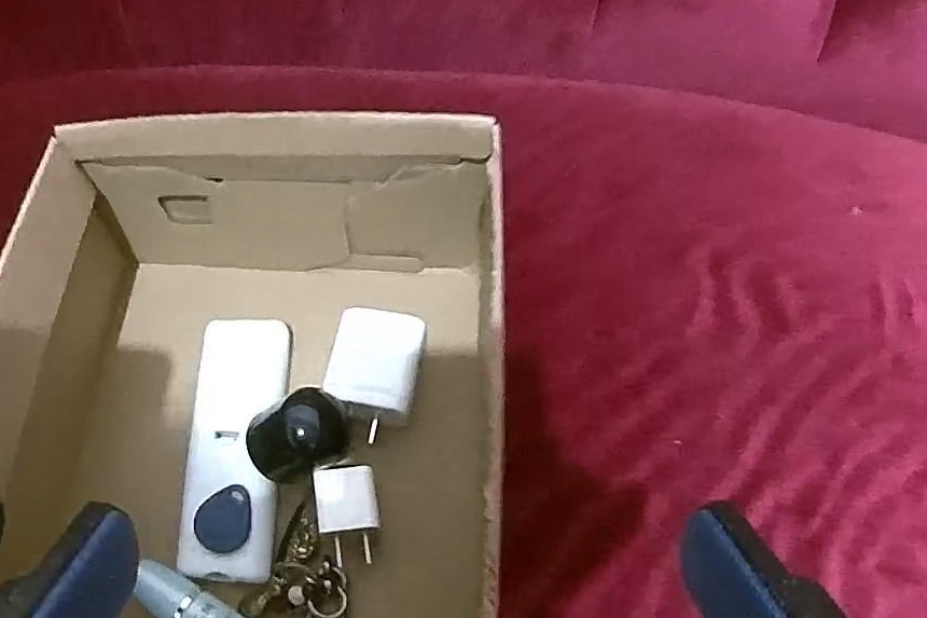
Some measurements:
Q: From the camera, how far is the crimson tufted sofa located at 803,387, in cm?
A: 32.4 cm or so.
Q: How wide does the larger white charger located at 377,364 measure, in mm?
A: Around 42 mm, I'd say.
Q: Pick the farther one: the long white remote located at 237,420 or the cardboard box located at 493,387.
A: The long white remote is deeper.
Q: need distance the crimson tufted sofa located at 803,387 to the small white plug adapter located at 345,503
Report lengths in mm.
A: I'd say 254 mm.
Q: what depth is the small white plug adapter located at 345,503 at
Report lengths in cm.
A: About 28.2 cm from the camera.
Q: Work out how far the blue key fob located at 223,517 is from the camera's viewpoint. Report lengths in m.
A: Looks like 0.285 m.
